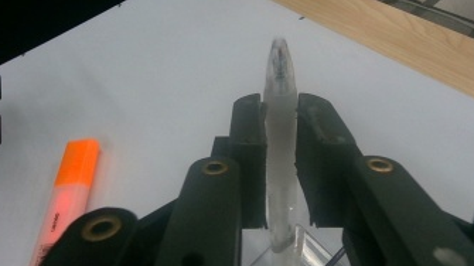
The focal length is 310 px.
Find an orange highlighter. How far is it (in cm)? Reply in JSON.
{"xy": [72, 183], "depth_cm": 22.1}
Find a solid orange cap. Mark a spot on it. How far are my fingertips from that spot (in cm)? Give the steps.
Where the fingertips would meet: at (281, 140), depth ≈ 11.2 cm
Solid orange cap: at (81, 153), depth ≈ 23.6 cm
Ahead = object depth - fingertip depth = 23.6 - 11.2 = 12.4 cm
Right of the fingertips ≈ -14.4 cm
Down from the fingertips ≈ 1.7 cm
Distance = √(ahead² + right² + down²) = √(12.4² + (-14.4)² + 1.7²) = 19.1 cm
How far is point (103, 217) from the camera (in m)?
0.06
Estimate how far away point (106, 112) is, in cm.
28.1
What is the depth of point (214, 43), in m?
0.33
